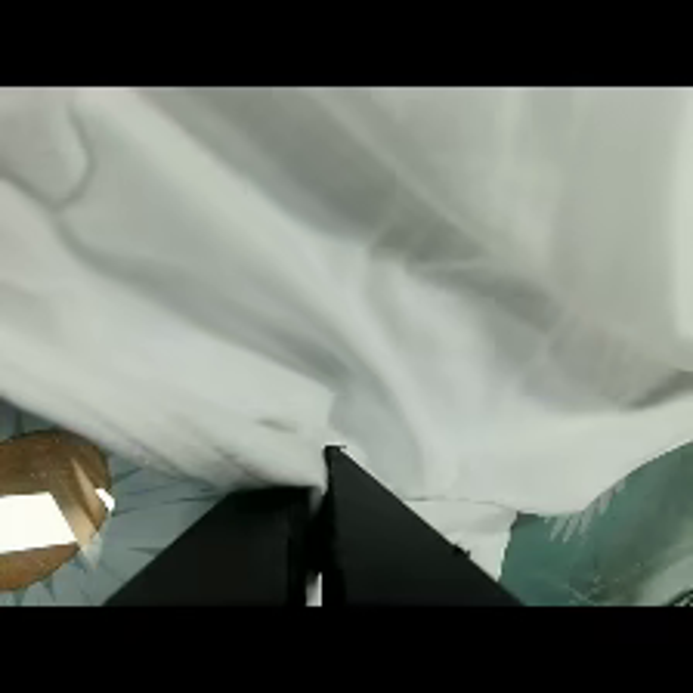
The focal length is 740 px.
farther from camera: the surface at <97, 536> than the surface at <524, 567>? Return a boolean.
false
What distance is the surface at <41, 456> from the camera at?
I'd estimate 0.157 m.
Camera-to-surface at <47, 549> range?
0.166 m.
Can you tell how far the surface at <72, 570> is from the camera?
I'd say 0.178 m.
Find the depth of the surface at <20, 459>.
0.153 m, roughly.
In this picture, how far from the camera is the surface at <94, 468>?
About 0.168 m.
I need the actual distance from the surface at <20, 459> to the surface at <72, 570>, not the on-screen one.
Approximately 0.039 m.
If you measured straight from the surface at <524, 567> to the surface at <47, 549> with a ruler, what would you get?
Somewhere around 0.281 m.
